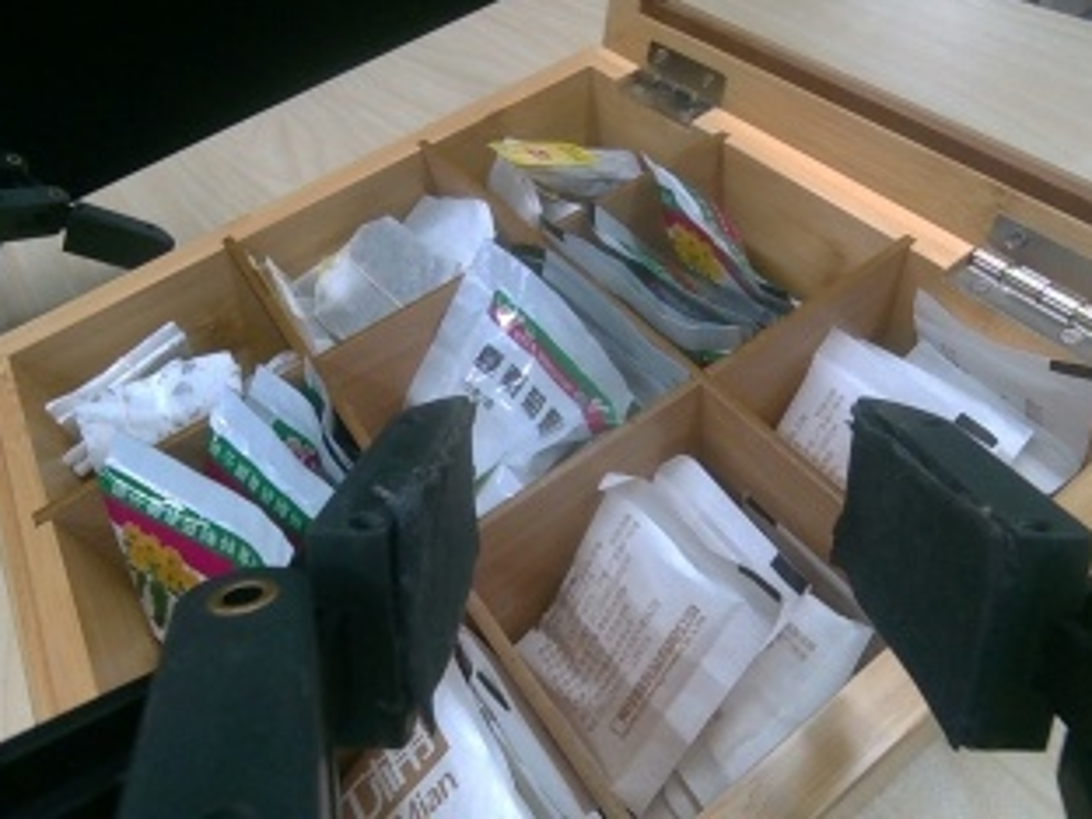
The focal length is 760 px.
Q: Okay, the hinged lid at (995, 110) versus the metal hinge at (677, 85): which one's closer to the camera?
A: The closer one is the metal hinge.
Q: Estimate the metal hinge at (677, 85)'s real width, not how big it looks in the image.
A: Best guess: 2.0 cm.
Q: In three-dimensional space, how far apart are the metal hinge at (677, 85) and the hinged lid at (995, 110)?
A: About 18.7 cm, straight-line.
